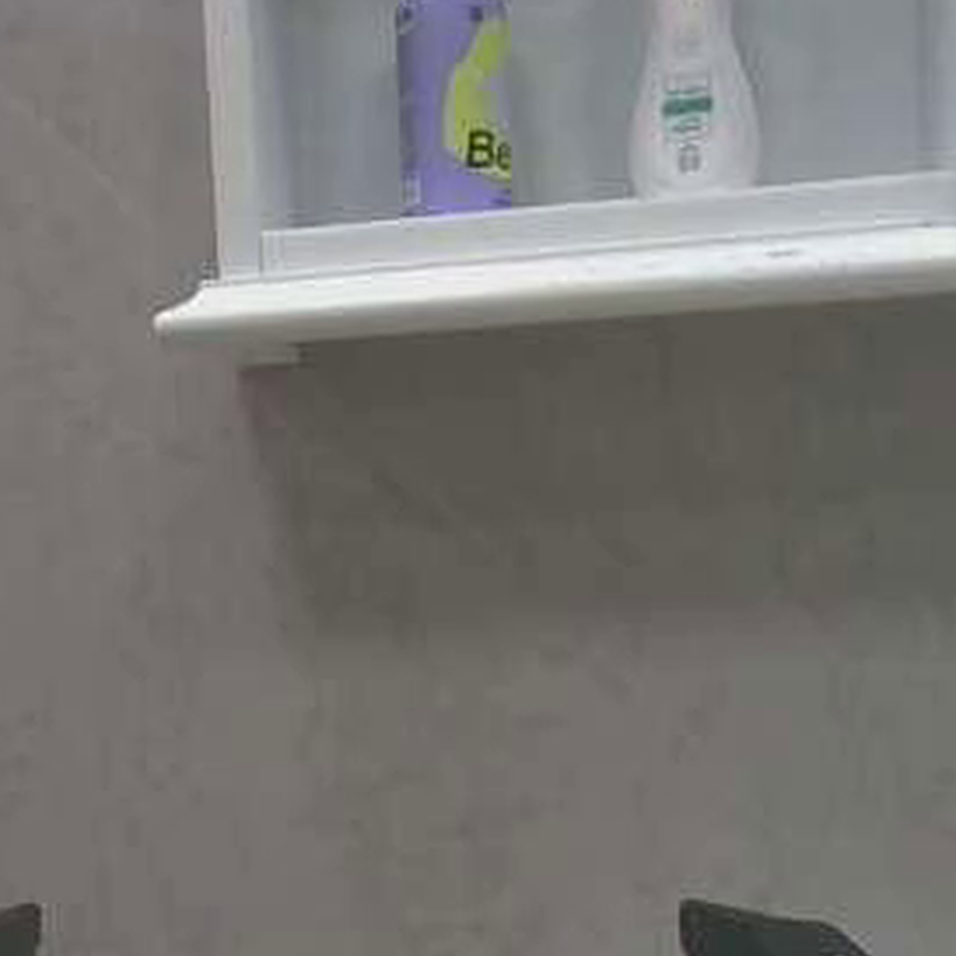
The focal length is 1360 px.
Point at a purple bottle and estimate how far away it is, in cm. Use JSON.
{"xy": [456, 68], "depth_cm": 51.7}
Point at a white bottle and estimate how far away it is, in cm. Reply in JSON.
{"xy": [695, 12], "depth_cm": 50.2}
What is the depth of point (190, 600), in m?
0.625
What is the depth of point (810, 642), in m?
0.577
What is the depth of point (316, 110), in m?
0.588
